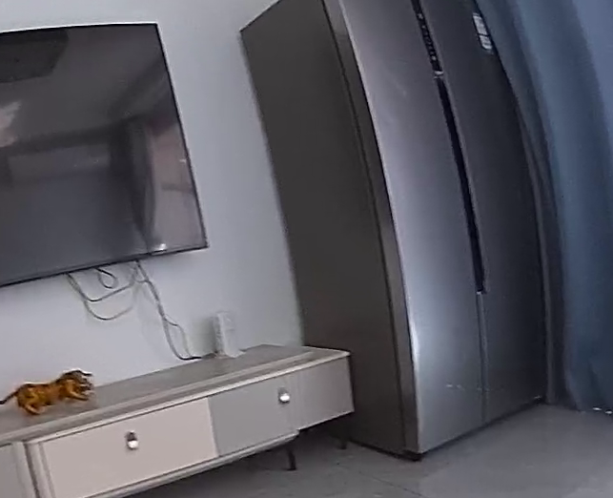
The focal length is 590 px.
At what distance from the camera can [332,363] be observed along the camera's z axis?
2.118 meters

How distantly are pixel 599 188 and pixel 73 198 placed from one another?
6.256 ft

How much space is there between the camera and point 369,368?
209.2 centimetres

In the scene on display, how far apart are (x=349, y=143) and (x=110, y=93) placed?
83.9 cm

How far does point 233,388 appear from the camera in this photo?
1.868m

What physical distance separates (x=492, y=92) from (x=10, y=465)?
2.238 meters

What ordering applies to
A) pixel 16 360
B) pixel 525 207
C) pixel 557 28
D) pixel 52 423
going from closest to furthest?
pixel 52 423, pixel 16 360, pixel 557 28, pixel 525 207

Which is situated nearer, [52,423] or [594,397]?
[52,423]

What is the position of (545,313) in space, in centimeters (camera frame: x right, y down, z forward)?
(103.9, 20.7, 237.5)

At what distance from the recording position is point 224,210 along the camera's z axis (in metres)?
2.260

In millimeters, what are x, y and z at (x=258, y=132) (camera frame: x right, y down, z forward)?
(-174, -479, 2389)

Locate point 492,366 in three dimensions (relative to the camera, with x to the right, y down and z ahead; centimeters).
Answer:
(73.2, 40.2, 216.6)

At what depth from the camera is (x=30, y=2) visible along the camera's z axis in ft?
6.240

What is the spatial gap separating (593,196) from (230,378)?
154.4 cm

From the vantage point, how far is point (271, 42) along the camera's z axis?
223.7 centimetres

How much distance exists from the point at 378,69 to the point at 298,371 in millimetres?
1082

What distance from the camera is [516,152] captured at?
7.705 feet

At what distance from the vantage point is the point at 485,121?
7.371 feet

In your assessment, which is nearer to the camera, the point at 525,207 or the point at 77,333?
the point at 77,333

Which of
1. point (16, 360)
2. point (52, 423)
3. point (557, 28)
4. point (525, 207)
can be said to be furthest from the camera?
point (525, 207)

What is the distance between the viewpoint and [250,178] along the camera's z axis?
234.3cm

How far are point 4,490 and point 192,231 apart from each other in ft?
3.632

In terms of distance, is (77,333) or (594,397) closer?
(77,333)
